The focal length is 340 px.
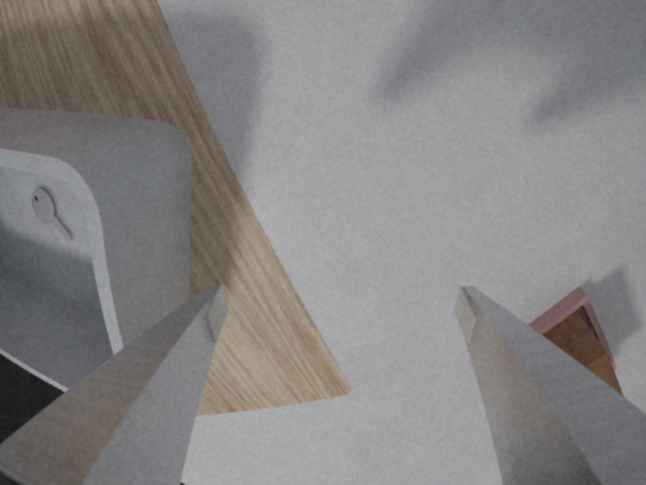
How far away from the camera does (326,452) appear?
272 mm

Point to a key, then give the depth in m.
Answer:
(48,211), 0.179 m

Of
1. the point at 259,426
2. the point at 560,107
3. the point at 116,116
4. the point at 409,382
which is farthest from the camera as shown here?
the point at 259,426

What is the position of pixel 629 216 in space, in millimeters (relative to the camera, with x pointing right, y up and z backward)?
(183, 17, -147)

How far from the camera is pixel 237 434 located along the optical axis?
27.2 centimetres

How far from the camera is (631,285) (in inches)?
6.57

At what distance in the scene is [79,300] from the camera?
0.21 meters

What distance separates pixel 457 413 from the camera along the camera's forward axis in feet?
0.76

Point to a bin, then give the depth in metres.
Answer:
[35,263], 0.205 metres

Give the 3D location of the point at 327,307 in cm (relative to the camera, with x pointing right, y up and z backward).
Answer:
(0.2, -3.7, -19.4)

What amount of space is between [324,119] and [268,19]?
5.4 centimetres

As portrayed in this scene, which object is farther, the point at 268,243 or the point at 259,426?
the point at 259,426

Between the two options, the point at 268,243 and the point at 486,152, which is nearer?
the point at 486,152

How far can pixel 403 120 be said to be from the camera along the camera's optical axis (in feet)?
0.47

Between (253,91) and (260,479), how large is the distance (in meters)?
0.38

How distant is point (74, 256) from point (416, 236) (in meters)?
0.22

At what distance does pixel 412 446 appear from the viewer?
0.26 meters

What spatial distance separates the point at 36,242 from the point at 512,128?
0.32 metres

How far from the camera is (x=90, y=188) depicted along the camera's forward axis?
9.3cm
